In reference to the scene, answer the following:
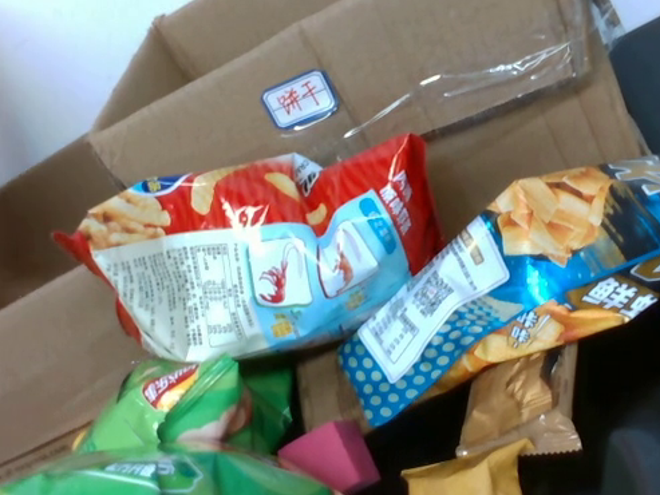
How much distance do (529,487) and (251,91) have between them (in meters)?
0.240

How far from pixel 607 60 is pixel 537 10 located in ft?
0.175

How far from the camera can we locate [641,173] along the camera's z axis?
38.2 cm

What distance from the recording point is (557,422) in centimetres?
37.4

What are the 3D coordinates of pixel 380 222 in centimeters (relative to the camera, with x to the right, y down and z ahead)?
(2.5, -1.2, 39.7)

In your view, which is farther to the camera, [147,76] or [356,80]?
[147,76]

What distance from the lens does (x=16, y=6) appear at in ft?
2.030

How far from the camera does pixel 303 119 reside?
42.7cm

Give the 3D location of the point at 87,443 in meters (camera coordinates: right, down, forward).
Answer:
(-0.122, 0.099, 0.411)

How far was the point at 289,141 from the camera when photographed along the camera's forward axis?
43.7cm

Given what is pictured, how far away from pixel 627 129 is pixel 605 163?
0.022 m

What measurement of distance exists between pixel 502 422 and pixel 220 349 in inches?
5.78

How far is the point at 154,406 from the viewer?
404 mm

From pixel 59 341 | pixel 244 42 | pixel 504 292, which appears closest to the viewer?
pixel 504 292

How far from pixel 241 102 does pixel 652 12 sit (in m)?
0.350

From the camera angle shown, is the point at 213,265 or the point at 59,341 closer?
the point at 213,265

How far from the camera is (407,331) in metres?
0.397

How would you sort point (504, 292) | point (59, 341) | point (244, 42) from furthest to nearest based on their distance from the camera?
point (244, 42), point (59, 341), point (504, 292)

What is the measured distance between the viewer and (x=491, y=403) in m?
0.386

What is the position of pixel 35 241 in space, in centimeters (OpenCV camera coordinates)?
(-25.6, -0.5, 71.3)

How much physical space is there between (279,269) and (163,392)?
0.276 ft

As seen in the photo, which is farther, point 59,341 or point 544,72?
point 59,341

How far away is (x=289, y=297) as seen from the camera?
40.8 centimetres
